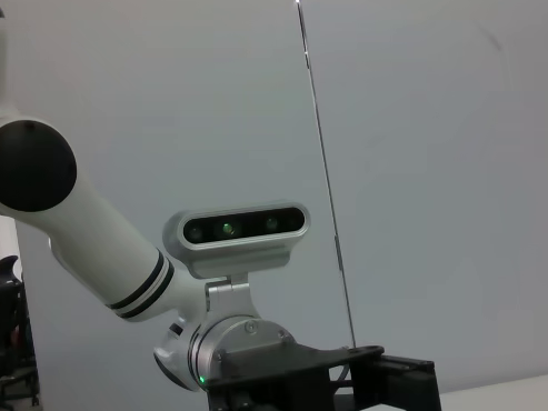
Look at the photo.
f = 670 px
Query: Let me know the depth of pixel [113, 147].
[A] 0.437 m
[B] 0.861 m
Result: [B] 0.861 m
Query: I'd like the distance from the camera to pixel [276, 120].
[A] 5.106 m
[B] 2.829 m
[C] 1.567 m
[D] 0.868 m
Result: [D] 0.868 m
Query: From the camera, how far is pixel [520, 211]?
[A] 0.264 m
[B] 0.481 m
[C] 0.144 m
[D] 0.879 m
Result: [D] 0.879 m
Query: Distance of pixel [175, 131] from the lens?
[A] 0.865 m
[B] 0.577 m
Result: [A] 0.865 m
